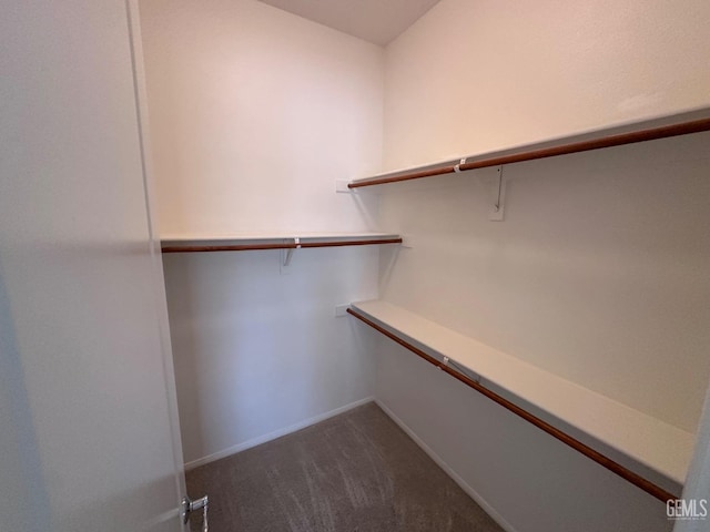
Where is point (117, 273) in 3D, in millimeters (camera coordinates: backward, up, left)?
(-410, -10, 345)

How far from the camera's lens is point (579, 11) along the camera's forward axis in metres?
0.97

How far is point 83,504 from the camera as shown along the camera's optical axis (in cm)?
26

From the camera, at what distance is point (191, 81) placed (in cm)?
141

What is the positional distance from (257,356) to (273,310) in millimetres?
300

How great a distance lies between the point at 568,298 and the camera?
1.07m

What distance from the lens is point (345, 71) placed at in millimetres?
1795

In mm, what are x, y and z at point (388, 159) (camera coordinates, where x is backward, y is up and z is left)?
(-1966, 744, -235)

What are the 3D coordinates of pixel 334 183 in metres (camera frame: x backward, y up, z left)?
(-1.87, 0.55, 0.14)

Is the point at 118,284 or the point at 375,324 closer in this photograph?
the point at 118,284

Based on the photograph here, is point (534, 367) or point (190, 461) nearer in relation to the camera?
point (534, 367)

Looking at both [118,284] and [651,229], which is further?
[651,229]

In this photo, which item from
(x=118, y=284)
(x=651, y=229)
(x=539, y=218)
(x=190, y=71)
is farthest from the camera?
(x=190, y=71)

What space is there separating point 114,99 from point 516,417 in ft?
5.53

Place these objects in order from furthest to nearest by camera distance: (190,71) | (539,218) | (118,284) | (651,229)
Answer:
1. (190,71)
2. (539,218)
3. (651,229)
4. (118,284)

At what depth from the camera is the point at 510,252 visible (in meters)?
1.25

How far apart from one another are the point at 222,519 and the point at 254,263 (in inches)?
51.2

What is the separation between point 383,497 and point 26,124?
191cm

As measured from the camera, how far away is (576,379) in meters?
1.07

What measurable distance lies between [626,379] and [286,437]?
6.08 feet

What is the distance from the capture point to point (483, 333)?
4.61 ft

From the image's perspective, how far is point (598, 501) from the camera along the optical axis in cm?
103

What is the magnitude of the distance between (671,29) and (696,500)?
1.18m
